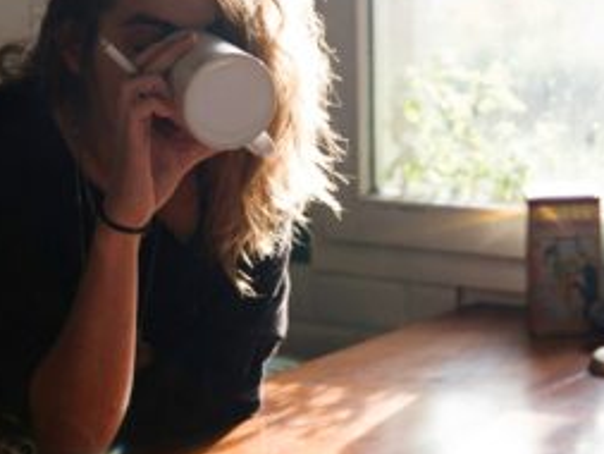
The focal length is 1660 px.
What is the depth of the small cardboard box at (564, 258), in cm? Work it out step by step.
Edges: (566, 195), (566, 338)
Actual size: about 20.1 cm
Size in pixels = 338 - 195 = 143 px
Depth = focal length * actual size / size in pixels = 1660 * 20.1 / 143 = 233.3 cm
